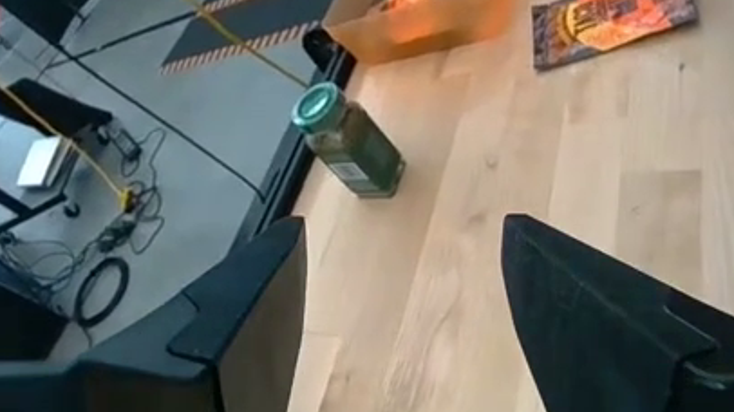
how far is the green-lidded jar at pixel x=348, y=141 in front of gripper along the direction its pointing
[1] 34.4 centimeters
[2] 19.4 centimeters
[1]
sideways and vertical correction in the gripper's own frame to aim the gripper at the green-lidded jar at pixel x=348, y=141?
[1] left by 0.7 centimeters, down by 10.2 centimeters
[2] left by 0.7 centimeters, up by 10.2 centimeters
[1]
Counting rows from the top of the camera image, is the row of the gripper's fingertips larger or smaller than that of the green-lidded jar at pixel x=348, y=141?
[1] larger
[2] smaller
[1]
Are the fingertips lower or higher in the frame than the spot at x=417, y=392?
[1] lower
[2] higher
[2]
